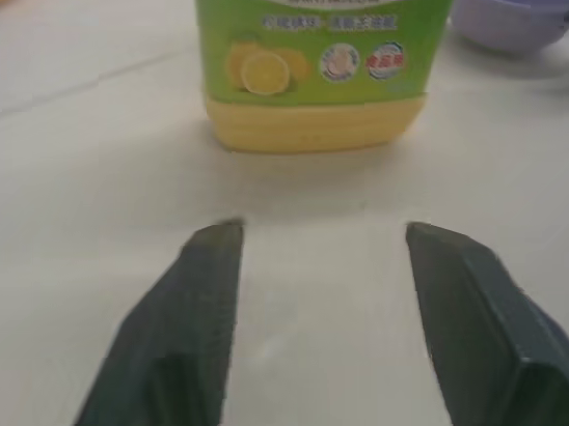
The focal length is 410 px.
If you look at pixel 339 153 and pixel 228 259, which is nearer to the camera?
pixel 228 259

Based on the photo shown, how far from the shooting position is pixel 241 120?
0.734ft

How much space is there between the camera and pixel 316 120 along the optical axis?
0.230 metres

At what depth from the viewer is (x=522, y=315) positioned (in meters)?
0.061

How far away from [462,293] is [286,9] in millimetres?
164

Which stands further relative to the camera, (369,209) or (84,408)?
(369,209)

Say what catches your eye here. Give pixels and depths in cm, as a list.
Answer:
- bottle (314, 75): 20.9 cm

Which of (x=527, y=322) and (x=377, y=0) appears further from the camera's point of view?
(x=377, y=0)

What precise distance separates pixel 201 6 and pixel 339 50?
0.225 feet

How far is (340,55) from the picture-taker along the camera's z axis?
20.3 centimetres

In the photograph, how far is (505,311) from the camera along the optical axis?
0.200 ft

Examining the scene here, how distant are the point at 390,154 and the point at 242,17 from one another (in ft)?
0.364

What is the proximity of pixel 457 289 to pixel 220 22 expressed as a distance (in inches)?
6.69

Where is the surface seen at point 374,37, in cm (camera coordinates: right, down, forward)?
(4.4, -8.7, 19.8)

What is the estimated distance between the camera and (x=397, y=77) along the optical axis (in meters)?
0.211

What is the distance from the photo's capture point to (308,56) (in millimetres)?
202

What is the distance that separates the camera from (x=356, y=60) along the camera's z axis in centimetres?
20.6

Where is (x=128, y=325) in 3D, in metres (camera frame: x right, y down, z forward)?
(-0.026, 0.019, 0.069)
